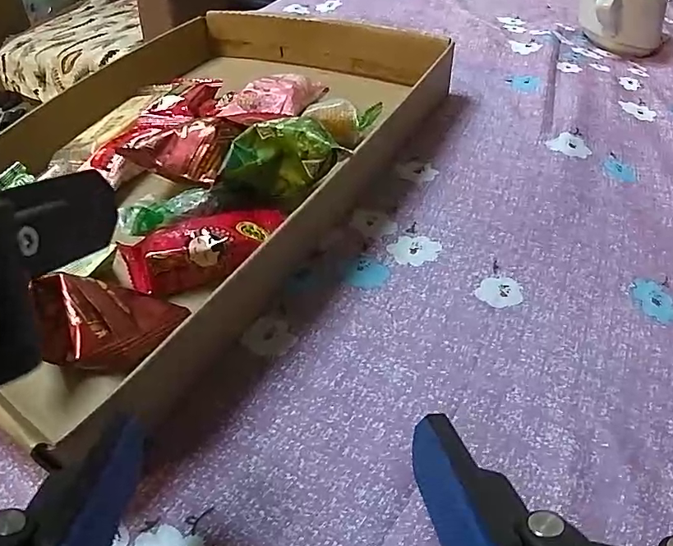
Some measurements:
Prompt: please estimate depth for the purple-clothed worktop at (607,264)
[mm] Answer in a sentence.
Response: The distance between the camera and the purple-clothed worktop at (607,264) comes out to 194 mm.

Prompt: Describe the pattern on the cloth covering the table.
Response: White and blue flowers

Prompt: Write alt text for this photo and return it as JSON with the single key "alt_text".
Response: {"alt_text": "A shallow cardboard box of wrapped sweets on a purple flowered tablecloth, seen from just behind a gripper's open jaws."}

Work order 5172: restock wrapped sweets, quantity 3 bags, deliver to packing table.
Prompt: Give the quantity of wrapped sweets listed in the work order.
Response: 3 bags

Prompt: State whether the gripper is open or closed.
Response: Open

